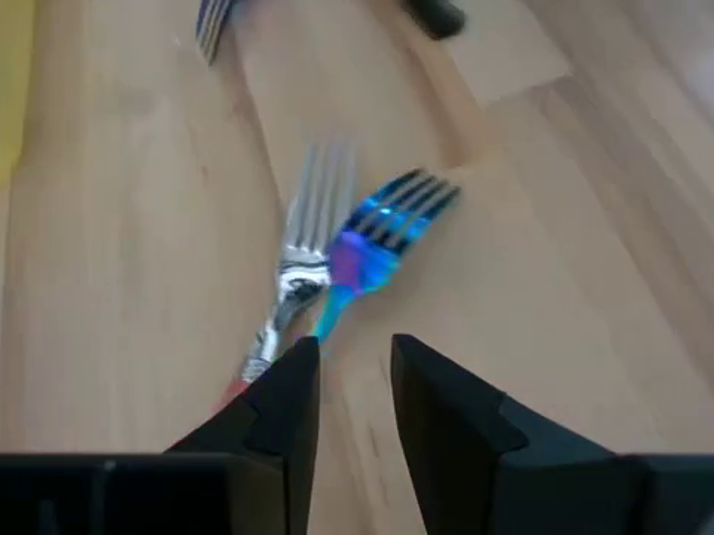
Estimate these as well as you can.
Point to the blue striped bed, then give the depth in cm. I don't see a blue striped bed.
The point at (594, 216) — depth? 18 centimetres.
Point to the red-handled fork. (302, 259)
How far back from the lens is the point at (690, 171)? 18 centimetres.
